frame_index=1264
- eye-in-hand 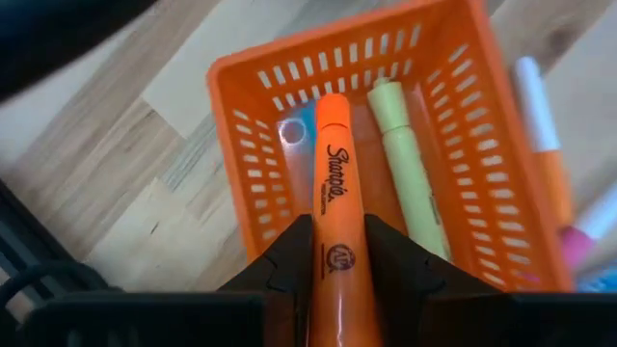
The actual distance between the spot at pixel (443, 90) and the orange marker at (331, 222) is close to 10.0 cm.
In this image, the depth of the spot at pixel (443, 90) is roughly 15.1 cm.
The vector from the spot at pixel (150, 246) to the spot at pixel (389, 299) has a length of 16.5 cm.
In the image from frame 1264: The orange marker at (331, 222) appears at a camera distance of 9.3 cm.
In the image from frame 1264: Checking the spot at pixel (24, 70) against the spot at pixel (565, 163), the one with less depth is the spot at pixel (565, 163).
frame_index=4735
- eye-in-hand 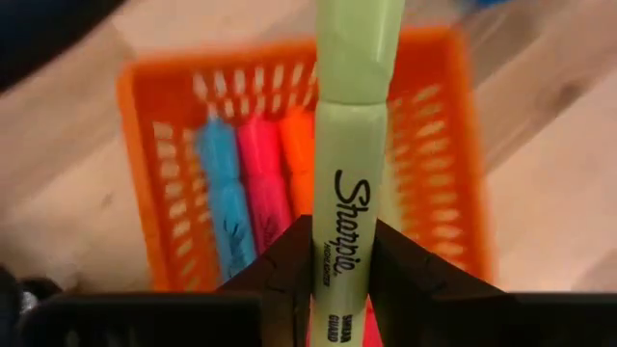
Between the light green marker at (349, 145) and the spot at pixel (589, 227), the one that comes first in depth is the light green marker at (349, 145).
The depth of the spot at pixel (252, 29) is 15.8 cm.
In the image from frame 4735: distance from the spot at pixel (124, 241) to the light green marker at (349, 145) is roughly 13.4 cm
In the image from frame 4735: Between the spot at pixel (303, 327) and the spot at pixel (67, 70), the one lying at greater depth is the spot at pixel (67, 70).
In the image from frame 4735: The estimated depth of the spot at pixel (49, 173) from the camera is 14.6 cm.
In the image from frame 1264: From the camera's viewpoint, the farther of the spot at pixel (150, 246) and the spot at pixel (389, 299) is the spot at pixel (150, 246).
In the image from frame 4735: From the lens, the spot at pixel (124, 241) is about 15.1 cm away.
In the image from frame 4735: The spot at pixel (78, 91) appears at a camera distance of 14.7 cm.
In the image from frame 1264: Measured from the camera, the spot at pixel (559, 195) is 15.5 cm away.
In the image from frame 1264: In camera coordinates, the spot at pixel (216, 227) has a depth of 18.7 cm.
